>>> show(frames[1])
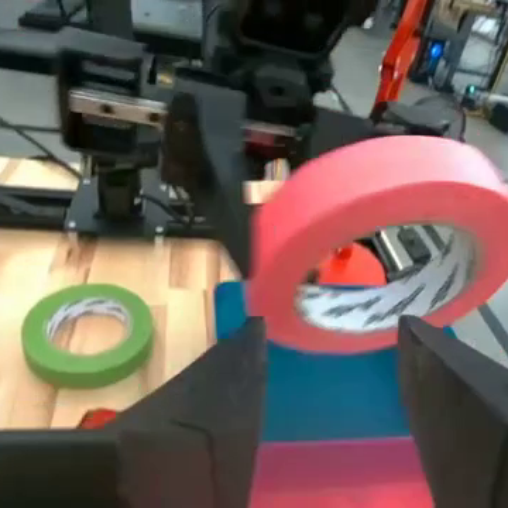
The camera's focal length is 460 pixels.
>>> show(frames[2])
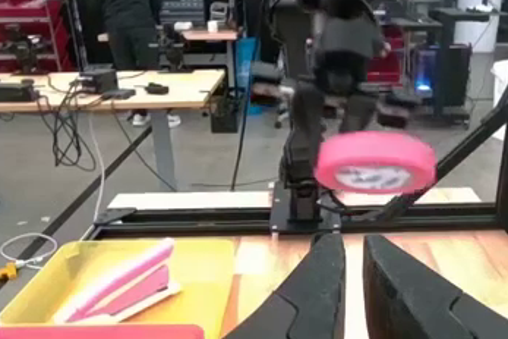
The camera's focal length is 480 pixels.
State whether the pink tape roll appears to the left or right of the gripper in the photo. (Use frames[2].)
right
